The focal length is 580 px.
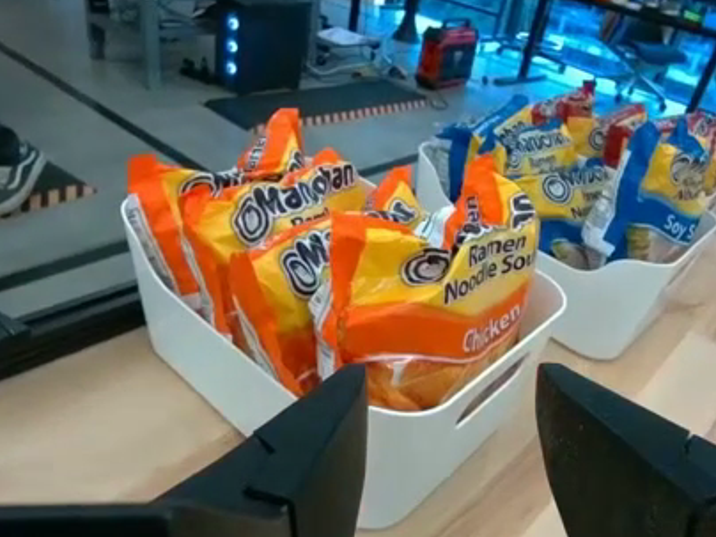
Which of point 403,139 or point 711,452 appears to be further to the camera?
point 403,139

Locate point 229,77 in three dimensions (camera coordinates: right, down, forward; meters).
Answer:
(-0.735, -1.104, 3.413)

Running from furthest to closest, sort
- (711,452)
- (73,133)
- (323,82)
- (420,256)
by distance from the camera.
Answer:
1. (323,82)
2. (73,133)
3. (420,256)
4. (711,452)

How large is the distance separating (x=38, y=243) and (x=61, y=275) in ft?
0.707

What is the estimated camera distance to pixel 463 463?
0.283 m

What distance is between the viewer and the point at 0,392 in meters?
0.284

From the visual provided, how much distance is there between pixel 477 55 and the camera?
15.648 ft

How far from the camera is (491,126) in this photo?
0.437 meters

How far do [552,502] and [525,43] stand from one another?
4.982 meters

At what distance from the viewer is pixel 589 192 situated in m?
0.399

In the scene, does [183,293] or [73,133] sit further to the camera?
[73,133]

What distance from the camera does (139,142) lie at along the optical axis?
2658 millimetres

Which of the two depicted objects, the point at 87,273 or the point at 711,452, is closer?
the point at 711,452

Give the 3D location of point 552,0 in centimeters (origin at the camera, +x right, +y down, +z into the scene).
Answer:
(156.9, -216.0, 459.0)

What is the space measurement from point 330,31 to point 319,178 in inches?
168.64

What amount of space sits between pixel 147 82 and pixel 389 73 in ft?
5.922

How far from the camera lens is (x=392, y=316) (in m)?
0.201

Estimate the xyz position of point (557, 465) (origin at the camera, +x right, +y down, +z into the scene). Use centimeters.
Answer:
(3.3, 3.2, 9.1)

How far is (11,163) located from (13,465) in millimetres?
2372

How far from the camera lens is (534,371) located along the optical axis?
35.0 centimetres

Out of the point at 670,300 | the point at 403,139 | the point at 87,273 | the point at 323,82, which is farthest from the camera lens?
the point at 323,82

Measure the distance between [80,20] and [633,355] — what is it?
4644mm

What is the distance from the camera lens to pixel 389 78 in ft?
13.943
